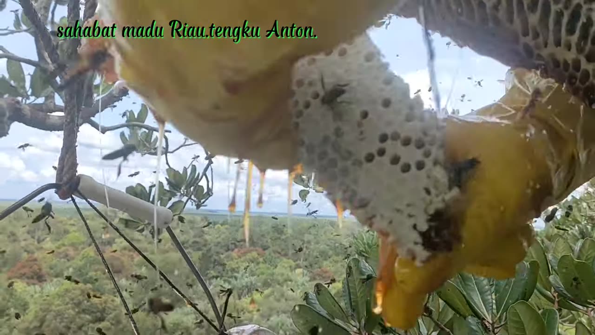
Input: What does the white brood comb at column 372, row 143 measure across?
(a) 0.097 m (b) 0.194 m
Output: (a) 0.097 m
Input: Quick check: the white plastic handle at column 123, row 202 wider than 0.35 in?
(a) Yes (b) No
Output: (a) Yes
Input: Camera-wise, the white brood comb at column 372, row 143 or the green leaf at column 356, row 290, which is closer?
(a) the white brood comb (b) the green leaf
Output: (a) the white brood comb
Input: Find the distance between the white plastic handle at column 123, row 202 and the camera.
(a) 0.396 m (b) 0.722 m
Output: (b) 0.722 m
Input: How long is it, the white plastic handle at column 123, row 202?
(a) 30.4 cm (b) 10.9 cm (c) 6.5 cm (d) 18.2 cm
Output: (b) 10.9 cm
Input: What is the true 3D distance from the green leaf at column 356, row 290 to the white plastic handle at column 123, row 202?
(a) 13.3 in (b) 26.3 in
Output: (a) 13.3 in
